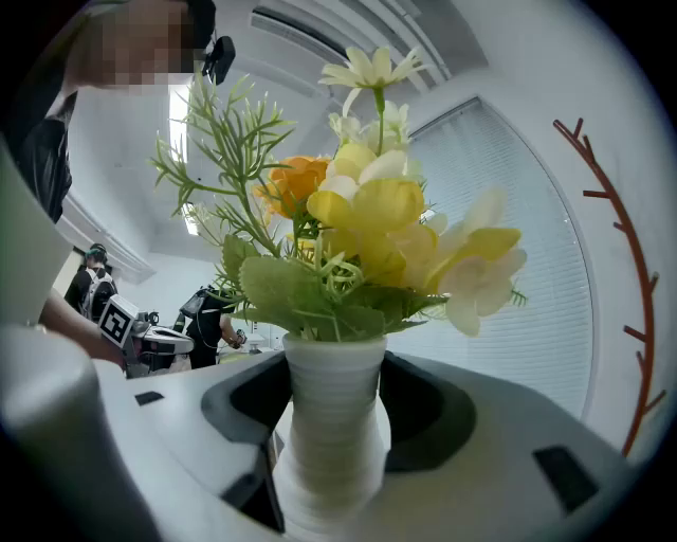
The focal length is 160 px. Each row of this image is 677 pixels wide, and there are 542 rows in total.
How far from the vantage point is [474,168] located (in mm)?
548

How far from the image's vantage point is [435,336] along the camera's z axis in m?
0.628

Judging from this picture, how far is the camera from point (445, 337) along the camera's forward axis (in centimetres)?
59.1

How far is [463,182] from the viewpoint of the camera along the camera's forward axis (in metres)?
0.592

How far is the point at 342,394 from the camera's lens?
67 millimetres

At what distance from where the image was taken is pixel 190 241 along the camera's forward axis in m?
2.322

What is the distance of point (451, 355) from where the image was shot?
55.5 cm

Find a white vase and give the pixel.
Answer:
(330, 444)

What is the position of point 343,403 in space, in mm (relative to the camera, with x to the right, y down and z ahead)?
(2, 68, 67)

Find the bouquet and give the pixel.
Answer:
(370, 221)

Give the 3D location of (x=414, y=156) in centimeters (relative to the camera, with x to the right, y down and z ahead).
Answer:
(46.5, -71.0, 82.1)

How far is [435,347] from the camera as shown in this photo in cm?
61.6
